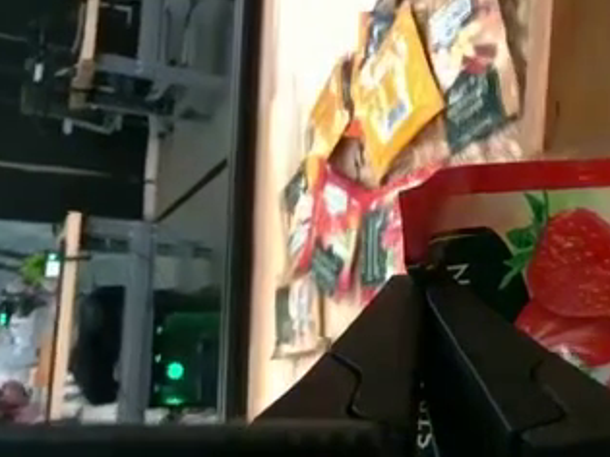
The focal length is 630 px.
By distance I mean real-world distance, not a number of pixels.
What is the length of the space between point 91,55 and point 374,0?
3.27 meters

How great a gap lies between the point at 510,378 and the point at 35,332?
3431 millimetres

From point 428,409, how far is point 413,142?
243mm

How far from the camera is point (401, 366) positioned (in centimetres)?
7.1

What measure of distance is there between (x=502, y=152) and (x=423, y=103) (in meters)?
0.06

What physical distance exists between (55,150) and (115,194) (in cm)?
48.2

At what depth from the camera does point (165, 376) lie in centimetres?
275.6

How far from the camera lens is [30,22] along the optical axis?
159.49 inches

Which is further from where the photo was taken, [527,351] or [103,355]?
[103,355]

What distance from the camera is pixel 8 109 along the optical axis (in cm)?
416.1

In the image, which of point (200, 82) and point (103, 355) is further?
point (200, 82)

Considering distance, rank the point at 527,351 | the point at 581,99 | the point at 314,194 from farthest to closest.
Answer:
the point at 314,194 → the point at 581,99 → the point at 527,351

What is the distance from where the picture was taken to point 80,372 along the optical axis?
2.93 metres

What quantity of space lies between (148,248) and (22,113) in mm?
1800

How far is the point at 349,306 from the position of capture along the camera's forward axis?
1.247 feet

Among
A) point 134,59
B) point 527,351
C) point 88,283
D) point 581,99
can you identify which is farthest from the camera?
point 134,59

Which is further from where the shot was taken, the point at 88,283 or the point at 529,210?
the point at 88,283

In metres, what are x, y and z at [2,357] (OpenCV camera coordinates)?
(-1.641, 0.699, 3.633)

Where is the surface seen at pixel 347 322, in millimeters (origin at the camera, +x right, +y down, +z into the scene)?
(27, 56, 383)

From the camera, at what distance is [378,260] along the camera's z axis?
33.6 centimetres

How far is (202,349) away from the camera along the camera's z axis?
2815 mm

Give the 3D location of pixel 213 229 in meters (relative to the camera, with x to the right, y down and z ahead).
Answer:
(-0.499, 0.001, 3.594)

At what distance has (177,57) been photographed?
12.161 ft
